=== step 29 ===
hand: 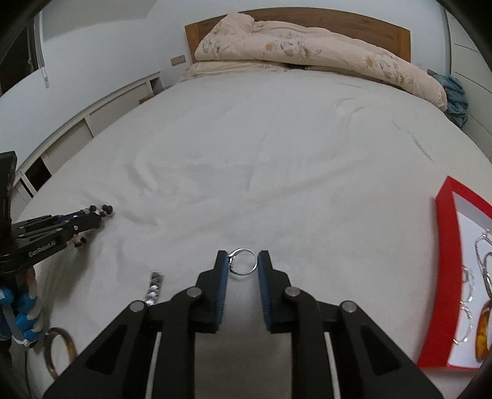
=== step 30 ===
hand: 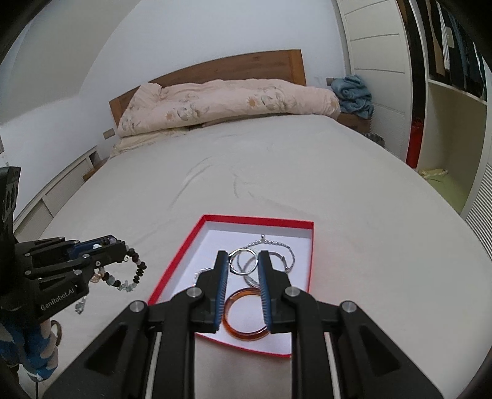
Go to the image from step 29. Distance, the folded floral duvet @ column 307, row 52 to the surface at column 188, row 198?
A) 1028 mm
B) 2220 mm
A) 1028 mm

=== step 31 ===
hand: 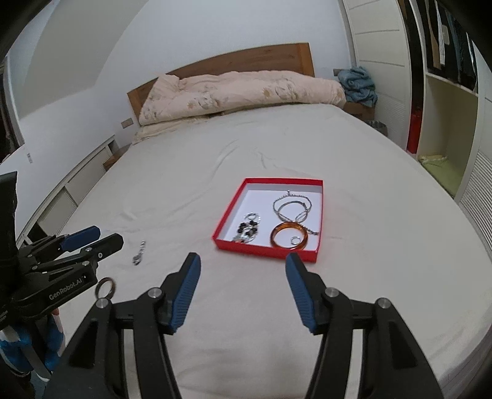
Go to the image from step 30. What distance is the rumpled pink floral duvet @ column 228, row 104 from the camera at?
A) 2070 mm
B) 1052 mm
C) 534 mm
B) 1052 mm

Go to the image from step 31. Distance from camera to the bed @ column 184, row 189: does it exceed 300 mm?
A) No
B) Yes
B) Yes

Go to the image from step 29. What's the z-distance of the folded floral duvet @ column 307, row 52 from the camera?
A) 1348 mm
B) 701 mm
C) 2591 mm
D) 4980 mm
B) 701 mm

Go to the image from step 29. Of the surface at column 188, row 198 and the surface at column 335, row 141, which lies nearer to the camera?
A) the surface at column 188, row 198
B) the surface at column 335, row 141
A) the surface at column 188, row 198

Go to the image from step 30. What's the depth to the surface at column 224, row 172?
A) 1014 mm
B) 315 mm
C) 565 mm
C) 565 mm

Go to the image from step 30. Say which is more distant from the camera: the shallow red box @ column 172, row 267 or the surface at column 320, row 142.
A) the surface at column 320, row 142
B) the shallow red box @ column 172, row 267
A) the surface at column 320, row 142

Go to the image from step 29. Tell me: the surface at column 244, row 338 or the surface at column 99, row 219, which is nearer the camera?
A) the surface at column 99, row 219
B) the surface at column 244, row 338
B) the surface at column 244, row 338

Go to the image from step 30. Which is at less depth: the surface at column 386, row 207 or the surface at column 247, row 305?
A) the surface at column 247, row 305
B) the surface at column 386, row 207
A) the surface at column 247, row 305

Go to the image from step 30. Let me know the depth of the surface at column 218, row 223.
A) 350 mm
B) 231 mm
A) 350 mm

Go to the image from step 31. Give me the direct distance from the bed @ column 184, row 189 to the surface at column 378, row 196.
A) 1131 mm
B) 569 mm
B) 569 mm

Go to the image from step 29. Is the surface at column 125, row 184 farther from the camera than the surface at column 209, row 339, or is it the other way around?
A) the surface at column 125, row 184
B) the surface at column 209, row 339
A) the surface at column 125, row 184

